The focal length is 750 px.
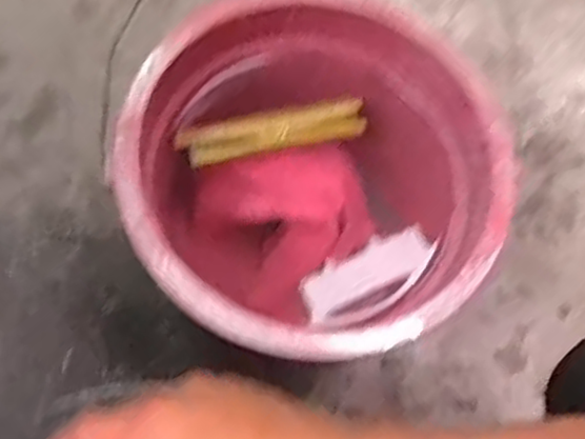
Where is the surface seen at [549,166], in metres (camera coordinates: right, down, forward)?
(0.269, -0.055, 0.793)

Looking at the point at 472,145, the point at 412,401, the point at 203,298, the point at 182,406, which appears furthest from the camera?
the point at 412,401

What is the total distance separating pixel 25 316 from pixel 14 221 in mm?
92

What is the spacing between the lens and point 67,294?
0.704 meters

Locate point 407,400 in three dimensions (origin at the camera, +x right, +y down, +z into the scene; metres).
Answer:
(0.105, 0.165, 0.691)

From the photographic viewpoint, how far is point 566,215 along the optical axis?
2.572 feet

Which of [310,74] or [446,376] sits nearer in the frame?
[310,74]

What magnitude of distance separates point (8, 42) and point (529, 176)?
1.820 feet

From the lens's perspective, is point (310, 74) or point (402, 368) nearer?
point (310, 74)

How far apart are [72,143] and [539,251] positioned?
47.8 cm

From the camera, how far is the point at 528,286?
743 mm

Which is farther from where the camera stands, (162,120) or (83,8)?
(83,8)

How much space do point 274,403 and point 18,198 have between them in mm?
472

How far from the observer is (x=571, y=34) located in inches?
34.67

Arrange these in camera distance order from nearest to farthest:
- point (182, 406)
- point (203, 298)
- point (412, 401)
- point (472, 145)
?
point (182, 406) < point (203, 298) < point (472, 145) < point (412, 401)

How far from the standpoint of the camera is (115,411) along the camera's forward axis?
34.2 cm

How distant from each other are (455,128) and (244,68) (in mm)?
170

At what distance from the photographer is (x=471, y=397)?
701 mm

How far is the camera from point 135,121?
1.679 ft

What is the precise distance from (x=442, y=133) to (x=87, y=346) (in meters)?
0.377

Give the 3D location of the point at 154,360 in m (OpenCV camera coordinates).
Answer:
(-0.131, 0.133, 0.704)

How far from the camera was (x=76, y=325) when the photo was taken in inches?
27.53

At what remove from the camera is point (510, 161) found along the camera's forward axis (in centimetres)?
53.3
